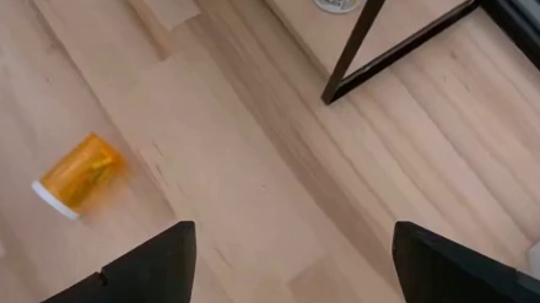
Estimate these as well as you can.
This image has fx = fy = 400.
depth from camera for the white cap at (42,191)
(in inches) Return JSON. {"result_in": 12.5}
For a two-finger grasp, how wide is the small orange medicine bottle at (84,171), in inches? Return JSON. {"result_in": 1.4}
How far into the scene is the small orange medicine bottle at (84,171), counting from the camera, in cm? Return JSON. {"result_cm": 33.4}
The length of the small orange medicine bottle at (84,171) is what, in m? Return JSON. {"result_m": 0.068}
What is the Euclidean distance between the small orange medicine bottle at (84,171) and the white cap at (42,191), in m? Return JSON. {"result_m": 0.035}
